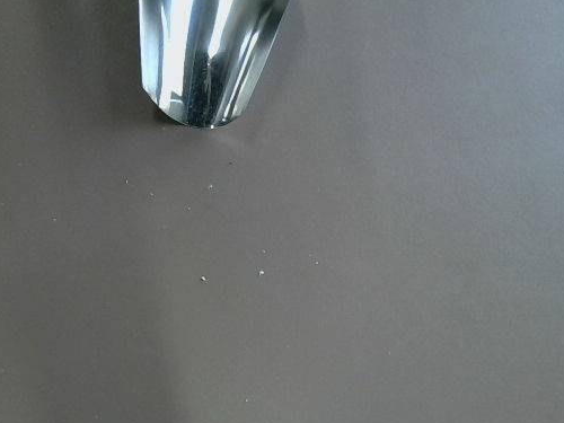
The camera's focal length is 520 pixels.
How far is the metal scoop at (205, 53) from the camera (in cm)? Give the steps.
Real size ≈ 8.1 cm
Endpoints: (141, 53), (269, 53)
Size in the image = 269 − 141 = 128 px
Distance = focal length × real size / size in the image = 520 × 8.1 / 128 = 32.9 cm
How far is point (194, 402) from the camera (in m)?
0.36
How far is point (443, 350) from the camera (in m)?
0.36
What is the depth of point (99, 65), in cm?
35.4
